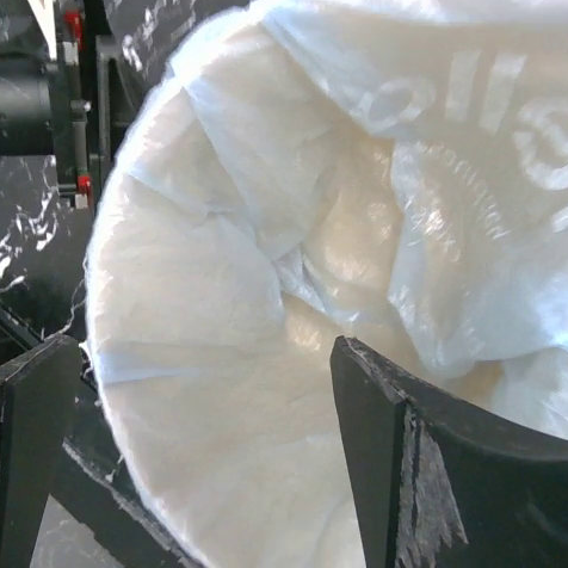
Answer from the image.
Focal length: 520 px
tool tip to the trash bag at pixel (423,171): 16.3 centimeters.
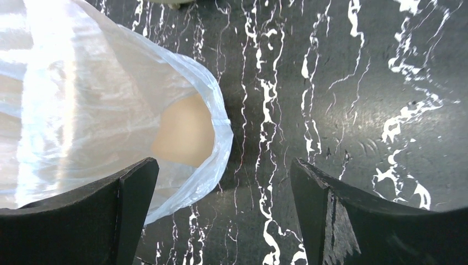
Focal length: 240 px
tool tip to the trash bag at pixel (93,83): 10.6 centimeters.
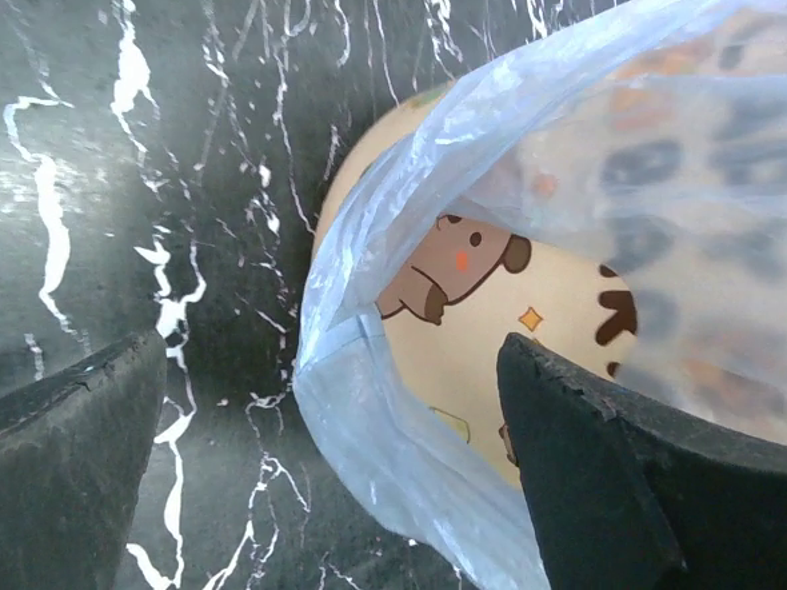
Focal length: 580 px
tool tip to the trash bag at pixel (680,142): 9.6 centimeters.
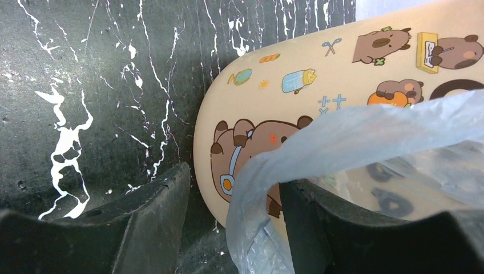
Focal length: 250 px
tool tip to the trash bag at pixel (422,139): 9.4 centimeters.
